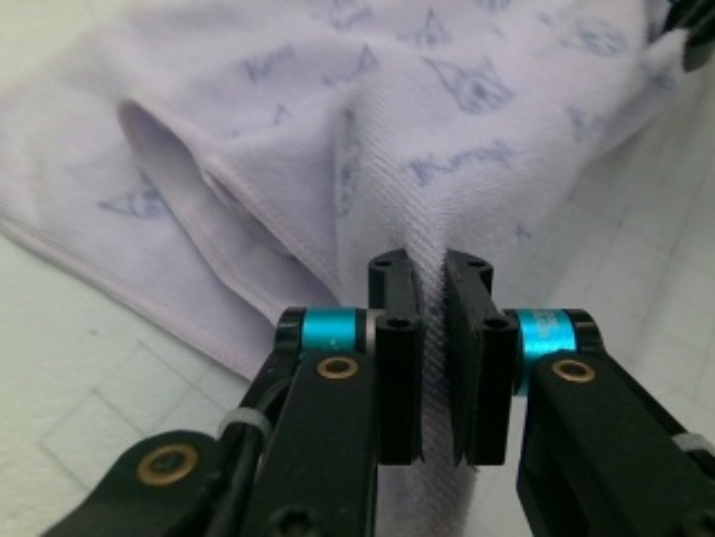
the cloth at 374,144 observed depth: 15 cm
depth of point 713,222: 21 cm
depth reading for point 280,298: 17 cm
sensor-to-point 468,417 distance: 8 cm
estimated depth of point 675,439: 6 cm
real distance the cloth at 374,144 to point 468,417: 9 cm
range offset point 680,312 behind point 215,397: 3 cm
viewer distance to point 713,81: 27 cm
